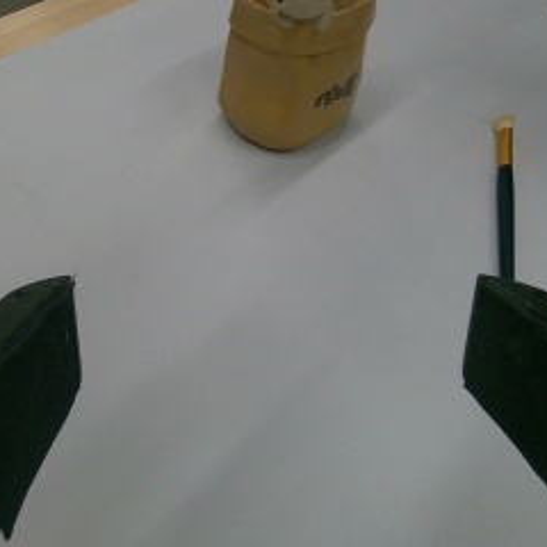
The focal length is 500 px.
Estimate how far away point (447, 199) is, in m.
0.270
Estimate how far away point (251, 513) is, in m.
0.176
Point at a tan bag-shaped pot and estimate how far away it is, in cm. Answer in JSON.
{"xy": [292, 64], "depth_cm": 24.9}
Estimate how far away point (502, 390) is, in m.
0.087
